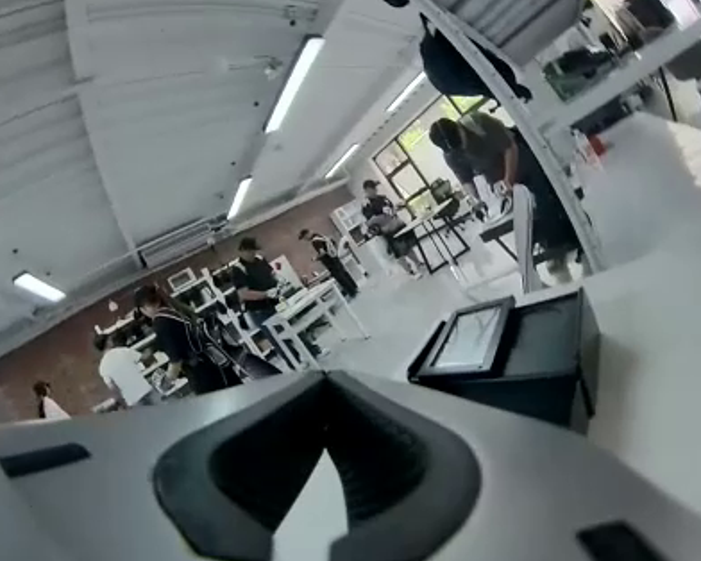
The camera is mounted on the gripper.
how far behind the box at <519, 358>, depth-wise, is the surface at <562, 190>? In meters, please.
0.17m more distance.
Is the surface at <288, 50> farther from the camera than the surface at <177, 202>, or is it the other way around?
The surface at <177, 202>.
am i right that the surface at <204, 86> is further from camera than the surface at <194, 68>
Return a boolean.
True
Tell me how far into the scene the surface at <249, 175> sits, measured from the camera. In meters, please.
3.41m.
